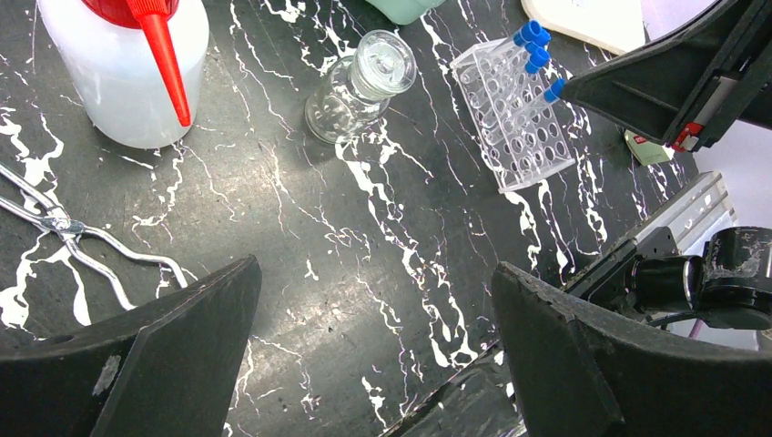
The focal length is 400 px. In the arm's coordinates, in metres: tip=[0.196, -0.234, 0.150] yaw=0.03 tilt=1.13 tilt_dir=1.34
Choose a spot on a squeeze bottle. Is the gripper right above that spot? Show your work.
Squeeze bottle: pixel (109, 82)
Where the gripper would land: (278, 281)
Error right in the picture ≈ -0.096 m
Error up in the picture ≈ 0.076 m
Picture right, in the arm's axes = (cos(yaw), sin(yaw)) = (cos(0.03), sin(0.03)) = (1.000, 0.030)
Picture up, in the arm's axes = (-sin(yaw), cos(yaw)) = (-0.030, 1.000)
Move = error right × picture right + error up × picture up = -0.096 × (1.000, 0.030) + 0.076 × (-0.030, 1.000) = (-0.098, 0.073) m
Goal = tip + move = (0.196, -0.234) + (-0.098, 0.073) = (0.098, -0.161) m
Length of the move = √((-0.098)² + 0.073²) = 0.122 m
Lined up (within 0.02 m)? 0.122 ≥ 0.02, so no
